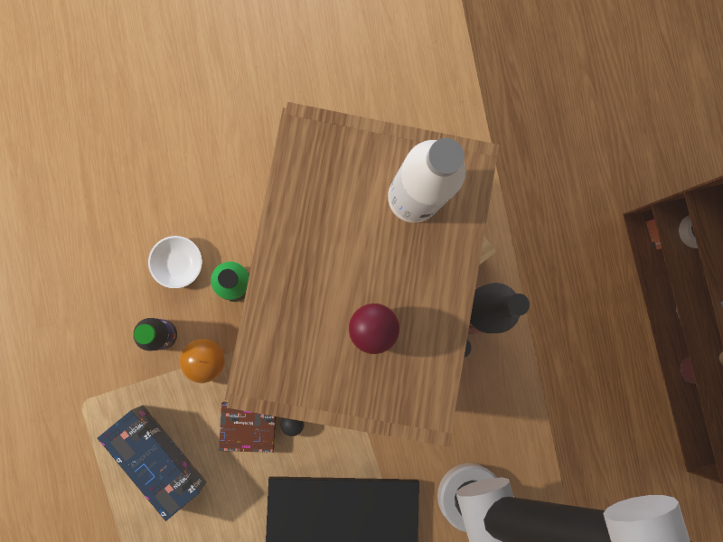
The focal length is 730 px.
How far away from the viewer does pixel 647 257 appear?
90.15 inches

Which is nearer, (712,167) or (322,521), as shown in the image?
(322,521)

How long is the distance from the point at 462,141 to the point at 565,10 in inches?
70.51

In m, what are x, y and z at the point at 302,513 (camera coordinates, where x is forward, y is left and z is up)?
(1.206, 0.098, -0.400)

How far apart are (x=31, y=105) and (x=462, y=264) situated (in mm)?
869

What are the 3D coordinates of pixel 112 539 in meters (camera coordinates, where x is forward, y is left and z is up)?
(1.200, 0.409, -0.441)

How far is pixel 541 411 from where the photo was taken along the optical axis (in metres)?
1.276

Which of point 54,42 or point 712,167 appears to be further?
point 712,167

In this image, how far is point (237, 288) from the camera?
1153 mm

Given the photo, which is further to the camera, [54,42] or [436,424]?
[54,42]

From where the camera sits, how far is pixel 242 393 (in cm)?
75.0

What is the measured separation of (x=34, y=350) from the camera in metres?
1.218

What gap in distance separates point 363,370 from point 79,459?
679 millimetres

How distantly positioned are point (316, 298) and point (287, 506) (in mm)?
573

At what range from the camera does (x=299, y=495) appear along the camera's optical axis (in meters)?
1.208

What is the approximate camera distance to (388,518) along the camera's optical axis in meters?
1.216

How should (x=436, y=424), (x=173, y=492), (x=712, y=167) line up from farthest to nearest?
(x=712, y=167) → (x=173, y=492) → (x=436, y=424)

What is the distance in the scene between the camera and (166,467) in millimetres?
1133

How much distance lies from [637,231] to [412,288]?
1.731m

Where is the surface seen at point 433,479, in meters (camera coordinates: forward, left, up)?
(1.251, -0.123, -0.356)

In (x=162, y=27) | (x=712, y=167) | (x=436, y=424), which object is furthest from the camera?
(x=712, y=167)

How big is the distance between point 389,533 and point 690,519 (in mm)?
1434

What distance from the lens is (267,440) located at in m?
1.207
